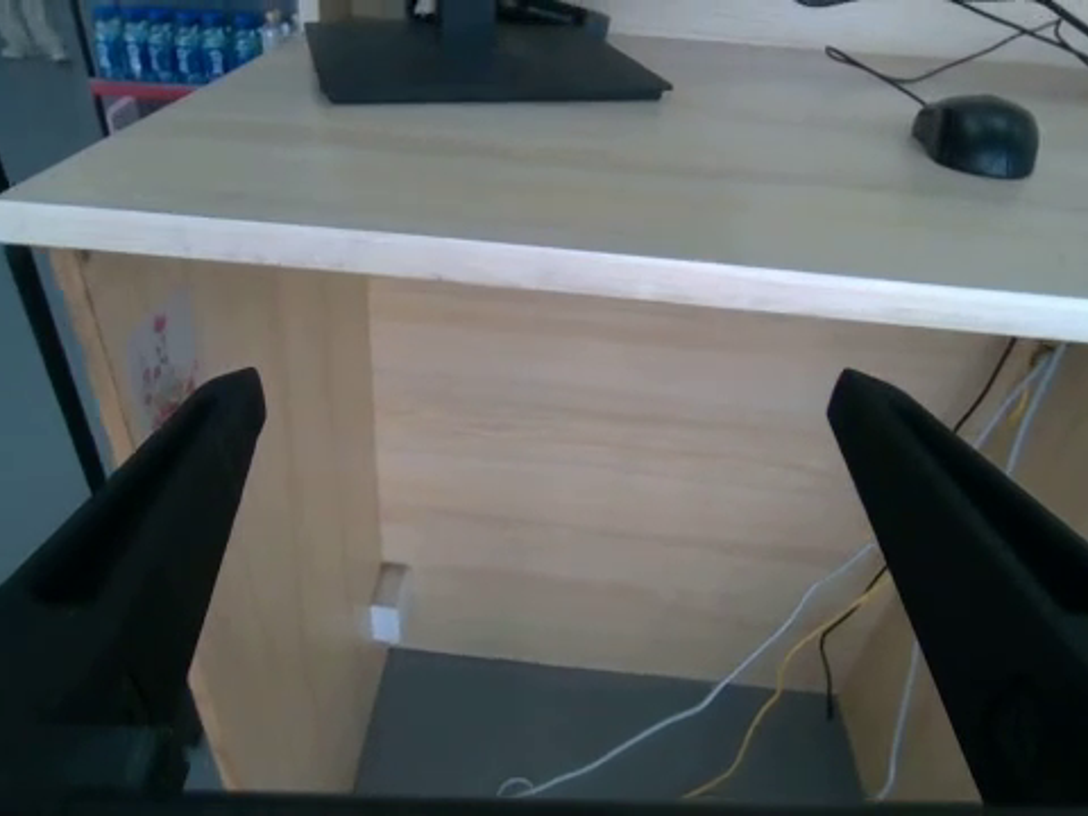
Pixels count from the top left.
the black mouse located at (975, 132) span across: 42 mm.
